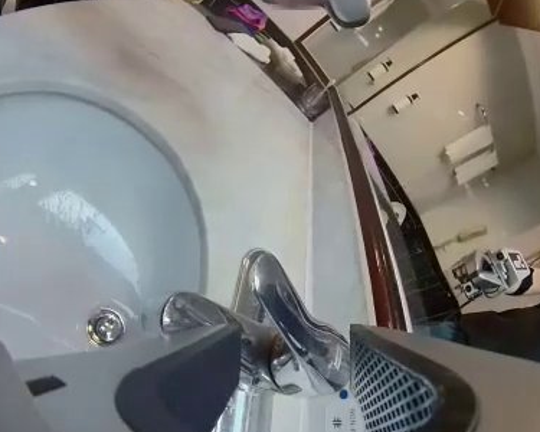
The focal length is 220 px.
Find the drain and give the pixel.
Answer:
(102, 327)

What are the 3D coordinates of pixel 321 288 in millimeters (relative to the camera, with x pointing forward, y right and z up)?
(292, 72, -103)

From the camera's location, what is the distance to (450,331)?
524mm

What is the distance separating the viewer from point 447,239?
133.6 centimetres

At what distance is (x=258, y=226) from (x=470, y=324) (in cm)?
75.9

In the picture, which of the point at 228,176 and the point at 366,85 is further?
the point at 366,85

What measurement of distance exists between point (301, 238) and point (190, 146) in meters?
0.221

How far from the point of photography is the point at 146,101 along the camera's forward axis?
0.837 feet

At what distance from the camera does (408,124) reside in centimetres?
113.8

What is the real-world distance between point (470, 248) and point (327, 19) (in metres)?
1.712

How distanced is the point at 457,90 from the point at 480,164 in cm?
58.3

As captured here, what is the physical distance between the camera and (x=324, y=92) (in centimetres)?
72.5

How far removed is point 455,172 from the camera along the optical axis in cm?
121.1

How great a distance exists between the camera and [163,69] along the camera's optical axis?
304 millimetres

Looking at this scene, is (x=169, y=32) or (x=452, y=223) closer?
(x=169, y=32)

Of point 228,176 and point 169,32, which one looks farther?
point 169,32

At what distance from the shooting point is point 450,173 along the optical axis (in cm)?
126.2

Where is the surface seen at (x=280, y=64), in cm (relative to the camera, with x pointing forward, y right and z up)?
(75.3, 2.7, 59.8)
